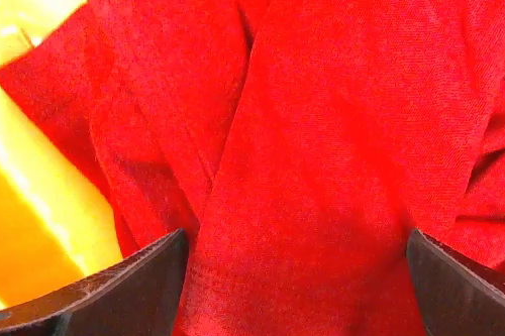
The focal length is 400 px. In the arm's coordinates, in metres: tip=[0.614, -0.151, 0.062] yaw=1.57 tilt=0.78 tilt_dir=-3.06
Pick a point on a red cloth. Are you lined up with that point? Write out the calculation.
Red cloth: at (433, 89)
Spot straight below the gripper: (295, 241)
Error right in the picture ≈ 0.051 m
Error up in the picture ≈ 0.056 m
Picture right, in the arm's axes = (cos(yaw), sin(yaw)) = (cos(1.57), sin(1.57)) = (0.001, 1.000)
Picture up, in the arm's axes = (-sin(yaw), cos(yaw)) = (-1.000, 0.001)
Move = error right * picture right + error up * picture up = 0.051 * (0.001, 1.000) + 0.056 * (-1.000, 0.001) = (-0.056, 0.051) m
Target = tip + move = (0.614, -0.151) + (-0.056, 0.051) = (0.558, -0.100) m
Length of the move = sqrt((-0.056)^2 + 0.051^2) = 0.076 m
Lined up (within 0.02 m)? 0.076 >= 0.02, so no
